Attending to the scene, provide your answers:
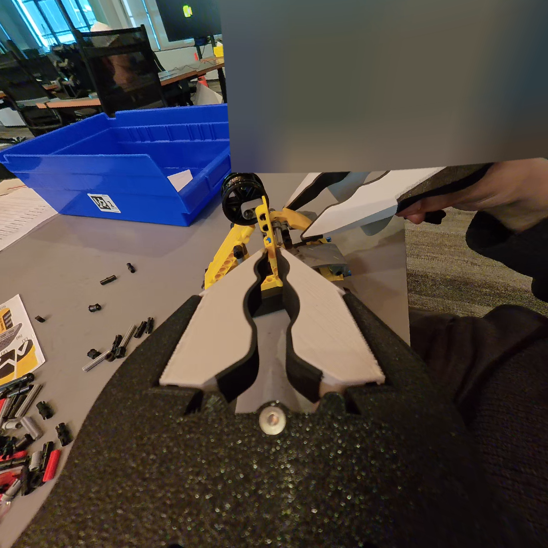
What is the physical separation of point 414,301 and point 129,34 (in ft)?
7.31

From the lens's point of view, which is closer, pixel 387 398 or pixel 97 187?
pixel 387 398

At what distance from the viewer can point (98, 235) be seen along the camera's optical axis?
0.34m

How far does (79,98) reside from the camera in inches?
68.07

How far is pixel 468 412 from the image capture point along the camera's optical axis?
20.9cm

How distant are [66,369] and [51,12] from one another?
774.1 cm

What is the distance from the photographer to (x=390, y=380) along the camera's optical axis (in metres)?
0.07

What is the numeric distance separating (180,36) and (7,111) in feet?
10.82

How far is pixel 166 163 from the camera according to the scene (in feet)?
1.58

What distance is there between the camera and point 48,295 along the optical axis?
0.865ft

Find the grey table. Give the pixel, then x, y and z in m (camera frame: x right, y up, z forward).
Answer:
[89, 243], at (-0.264, 0.044, 0.329)

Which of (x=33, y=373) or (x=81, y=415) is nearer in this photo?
(x=81, y=415)

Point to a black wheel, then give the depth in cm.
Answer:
(243, 198), 15.0 cm

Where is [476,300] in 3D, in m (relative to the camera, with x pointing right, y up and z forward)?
(0.890, -0.117, 1.009)

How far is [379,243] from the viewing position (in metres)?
0.26

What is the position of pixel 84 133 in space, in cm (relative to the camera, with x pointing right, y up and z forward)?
(-34.8, 25.9, 42.2)

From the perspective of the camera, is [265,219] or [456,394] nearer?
[265,219]

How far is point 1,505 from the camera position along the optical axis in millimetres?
141

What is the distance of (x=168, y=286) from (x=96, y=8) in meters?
7.76

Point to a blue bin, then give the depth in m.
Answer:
(118, 177), 0.284 m
